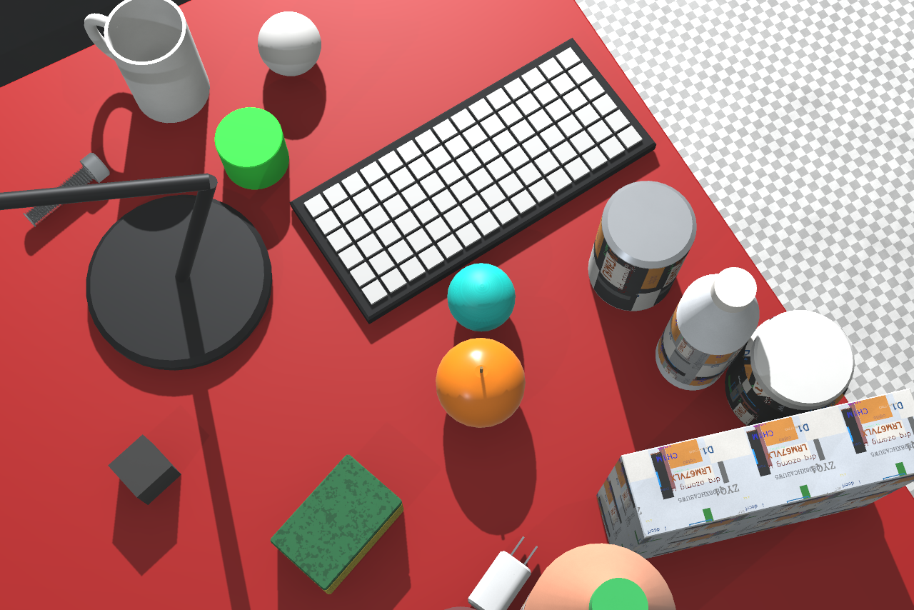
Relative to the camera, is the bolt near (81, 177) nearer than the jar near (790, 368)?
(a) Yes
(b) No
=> b
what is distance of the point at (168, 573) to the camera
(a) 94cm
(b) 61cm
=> a
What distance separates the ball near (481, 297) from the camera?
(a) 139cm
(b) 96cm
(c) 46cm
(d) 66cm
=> b
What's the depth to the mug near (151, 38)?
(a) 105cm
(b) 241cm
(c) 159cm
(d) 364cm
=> a
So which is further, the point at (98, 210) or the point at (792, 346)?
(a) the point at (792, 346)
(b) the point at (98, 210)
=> b
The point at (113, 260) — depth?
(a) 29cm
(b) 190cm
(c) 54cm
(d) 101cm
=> d
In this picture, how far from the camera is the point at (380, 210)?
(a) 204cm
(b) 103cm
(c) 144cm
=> b
